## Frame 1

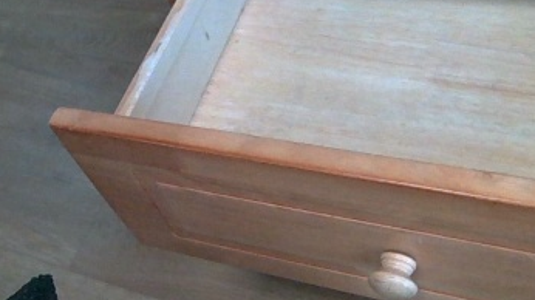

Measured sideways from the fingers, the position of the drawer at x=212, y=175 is 1.0 in left.
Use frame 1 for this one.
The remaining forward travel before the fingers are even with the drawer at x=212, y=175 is 7.6 in.
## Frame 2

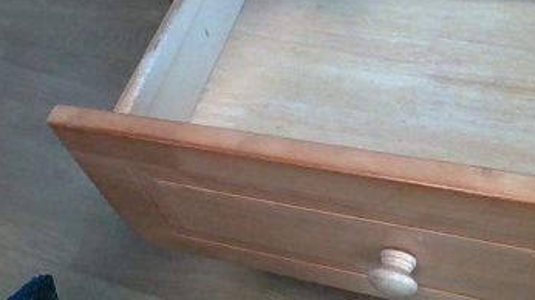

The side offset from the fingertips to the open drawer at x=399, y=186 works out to 2.3 in right.
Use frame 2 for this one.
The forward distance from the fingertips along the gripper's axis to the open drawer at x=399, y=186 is 5.8 in.
